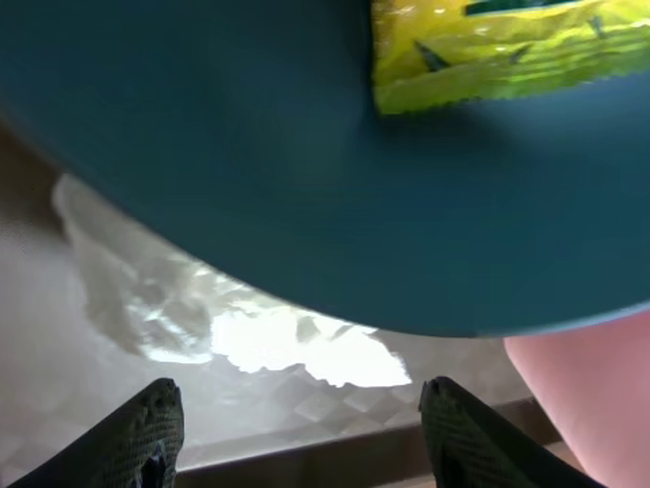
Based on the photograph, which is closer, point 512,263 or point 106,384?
point 512,263

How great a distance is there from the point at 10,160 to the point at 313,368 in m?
0.099

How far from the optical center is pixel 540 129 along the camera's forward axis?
0.102m

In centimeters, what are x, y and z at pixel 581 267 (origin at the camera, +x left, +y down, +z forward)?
(-4.8, 0.4, 8.5)

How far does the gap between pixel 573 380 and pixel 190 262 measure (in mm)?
106

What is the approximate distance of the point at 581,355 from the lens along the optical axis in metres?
0.119

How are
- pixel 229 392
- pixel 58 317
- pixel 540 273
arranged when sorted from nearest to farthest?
1. pixel 540 273
2. pixel 58 317
3. pixel 229 392

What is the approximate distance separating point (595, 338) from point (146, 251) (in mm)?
116

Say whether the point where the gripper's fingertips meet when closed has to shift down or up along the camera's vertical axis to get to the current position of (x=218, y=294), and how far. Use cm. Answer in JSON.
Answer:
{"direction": "up", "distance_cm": 2.0}

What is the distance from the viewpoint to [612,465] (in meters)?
0.107

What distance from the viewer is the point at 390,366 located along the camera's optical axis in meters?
0.150

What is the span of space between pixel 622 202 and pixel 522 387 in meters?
0.105

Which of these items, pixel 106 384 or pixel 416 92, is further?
pixel 106 384

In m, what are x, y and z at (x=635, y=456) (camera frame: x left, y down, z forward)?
(-0.069, 0.047, 0.101)

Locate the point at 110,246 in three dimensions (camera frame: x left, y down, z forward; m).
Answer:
(0.051, 0.000, 0.101)

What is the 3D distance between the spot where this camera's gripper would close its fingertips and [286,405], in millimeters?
54

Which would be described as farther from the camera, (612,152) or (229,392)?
(229,392)

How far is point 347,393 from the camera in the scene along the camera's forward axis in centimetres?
15.0

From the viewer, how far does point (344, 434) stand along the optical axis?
160mm

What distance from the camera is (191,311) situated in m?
0.116

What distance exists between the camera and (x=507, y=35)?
9.3 cm

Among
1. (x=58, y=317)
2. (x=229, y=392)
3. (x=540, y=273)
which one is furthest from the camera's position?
(x=229, y=392)

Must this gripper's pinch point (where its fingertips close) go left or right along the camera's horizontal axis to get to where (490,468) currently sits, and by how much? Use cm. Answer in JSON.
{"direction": "right", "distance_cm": 3.1}

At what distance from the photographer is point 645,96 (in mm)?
104

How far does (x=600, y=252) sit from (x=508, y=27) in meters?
0.049

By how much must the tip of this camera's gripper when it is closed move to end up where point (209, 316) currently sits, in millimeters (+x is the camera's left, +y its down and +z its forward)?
(25, -14, 24)

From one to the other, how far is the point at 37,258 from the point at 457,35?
10.4cm
